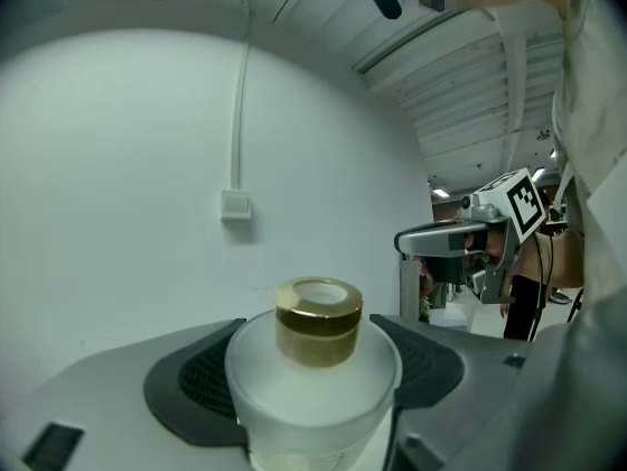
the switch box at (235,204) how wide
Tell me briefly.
It measures about 8.0 cm.
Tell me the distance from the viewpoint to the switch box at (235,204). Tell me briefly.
Depth: 43.7 cm.
